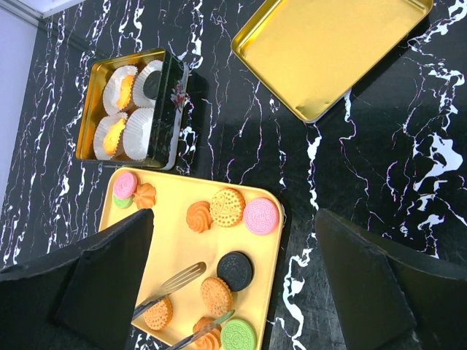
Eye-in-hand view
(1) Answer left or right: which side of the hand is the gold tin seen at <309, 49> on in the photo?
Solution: Right
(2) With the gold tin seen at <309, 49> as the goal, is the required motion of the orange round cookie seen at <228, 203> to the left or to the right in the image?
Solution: Right
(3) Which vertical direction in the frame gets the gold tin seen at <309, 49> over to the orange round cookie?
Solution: Down
